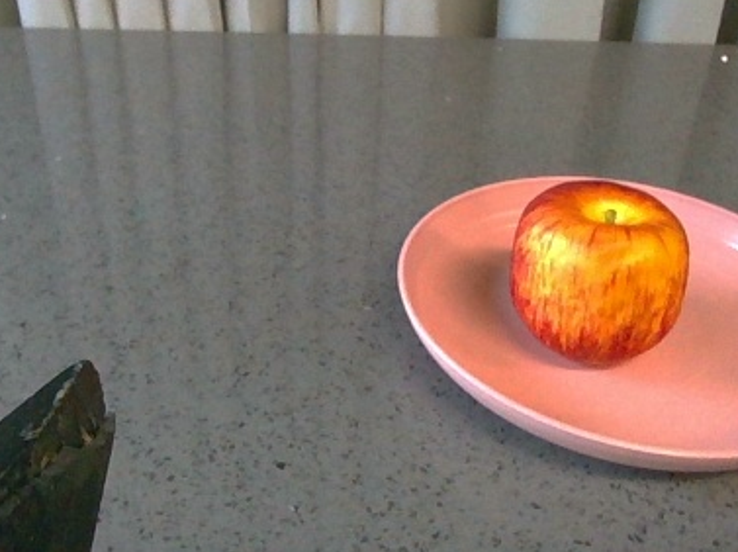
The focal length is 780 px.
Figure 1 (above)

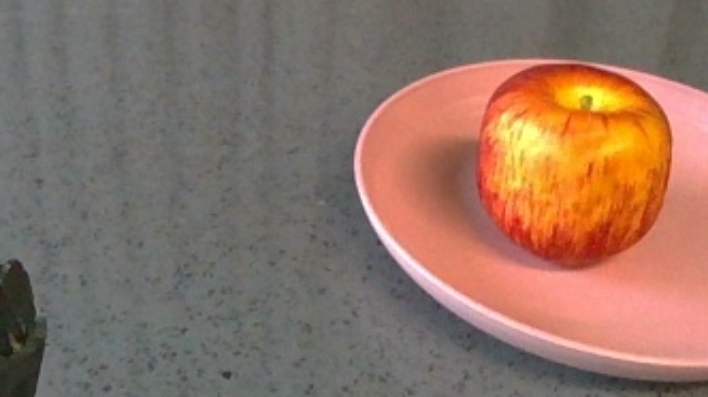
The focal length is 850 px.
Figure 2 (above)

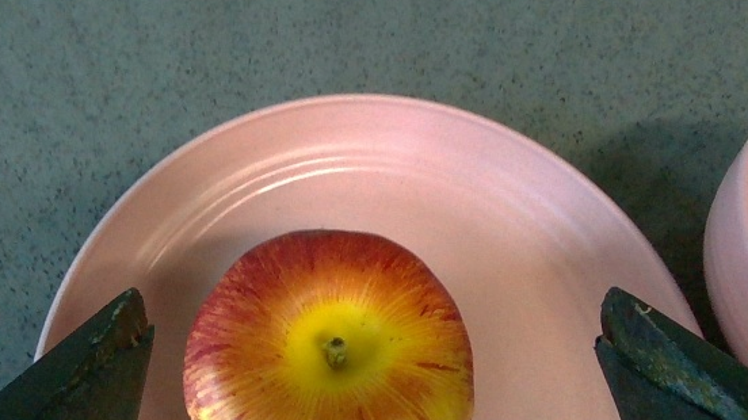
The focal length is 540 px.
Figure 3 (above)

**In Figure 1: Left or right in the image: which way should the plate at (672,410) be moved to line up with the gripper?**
left

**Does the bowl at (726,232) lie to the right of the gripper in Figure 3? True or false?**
True

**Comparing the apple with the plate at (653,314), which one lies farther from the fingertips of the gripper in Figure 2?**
plate

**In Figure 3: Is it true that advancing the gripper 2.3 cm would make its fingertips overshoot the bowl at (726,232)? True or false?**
False

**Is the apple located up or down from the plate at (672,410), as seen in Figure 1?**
up

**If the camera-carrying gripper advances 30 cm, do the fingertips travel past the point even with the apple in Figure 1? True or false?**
True

